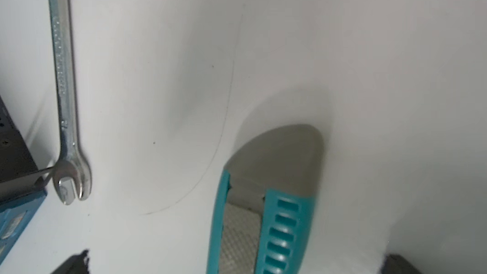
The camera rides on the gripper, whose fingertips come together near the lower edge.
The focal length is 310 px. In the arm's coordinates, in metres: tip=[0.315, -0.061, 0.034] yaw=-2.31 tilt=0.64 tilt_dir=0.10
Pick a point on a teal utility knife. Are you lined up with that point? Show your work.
Teal utility knife: pixel (263, 209)
Going straight down, the gripper lands at: (253, 251)
Offset right in the image ≈ 0.004 m
Offset up in the image ≈ 0.015 m
Image right, in the arm's axes = (cos(yaw), sin(yaw)) = (cos(-2.31), sin(-2.31)) = (-0.674, -0.739)
Image up, in the arm's axes = (-sin(yaw), cos(yaw)) = (0.739, -0.674)
Move = offset right × image right + offset up × image up = 0.004 × (-0.674, -0.739) + 0.015 × (0.739, -0.674) = (0.008, -0.013) m
New position = tip + move = (0.315, -0.061) + (0.008, -0.013) = (0.323, -0.074) m
Length of the move = √(0.008² + (-0.013)²) = 0.015 m
Lined up (within 0.02 m)? 0.015 < 0.02, so yes
